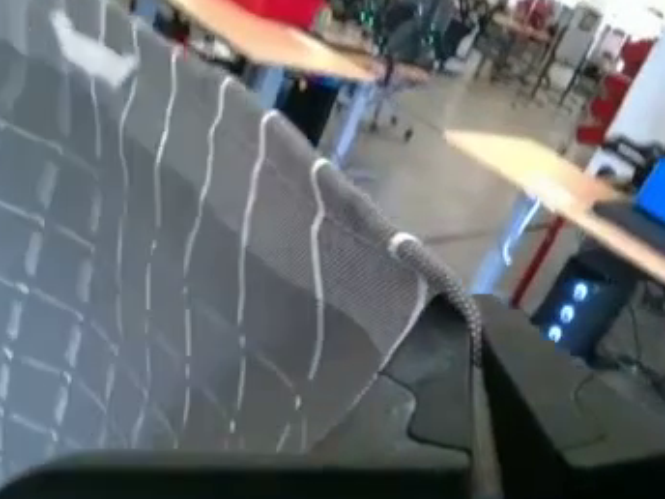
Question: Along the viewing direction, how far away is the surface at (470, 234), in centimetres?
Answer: 368.3 centimetres

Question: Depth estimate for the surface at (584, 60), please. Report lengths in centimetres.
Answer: 472.1 centimetres

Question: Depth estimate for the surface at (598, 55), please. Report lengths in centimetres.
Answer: 467.0 centimetres

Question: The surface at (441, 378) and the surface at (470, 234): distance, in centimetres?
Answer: 370.4 centimetres

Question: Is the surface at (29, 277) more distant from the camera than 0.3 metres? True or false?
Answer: false

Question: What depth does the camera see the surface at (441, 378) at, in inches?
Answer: 2.8 inches

